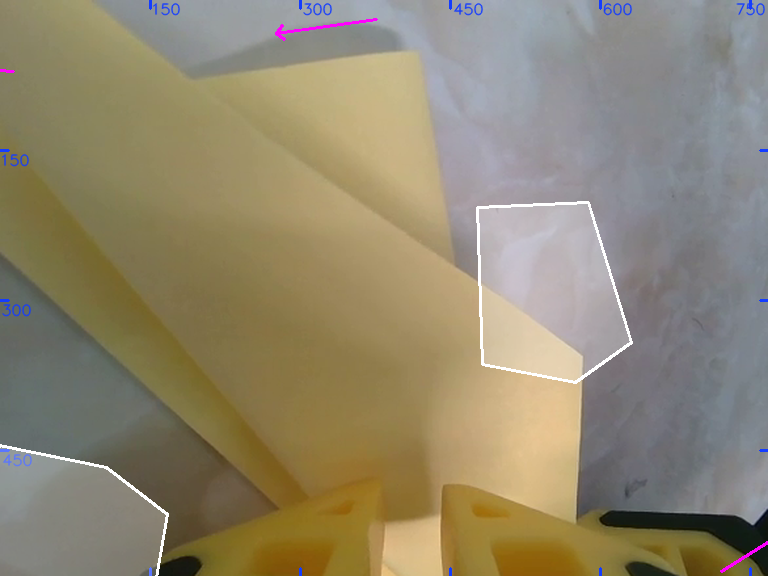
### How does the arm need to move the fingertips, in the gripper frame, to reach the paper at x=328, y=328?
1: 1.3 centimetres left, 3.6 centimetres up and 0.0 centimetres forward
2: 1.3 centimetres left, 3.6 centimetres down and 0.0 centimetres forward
1

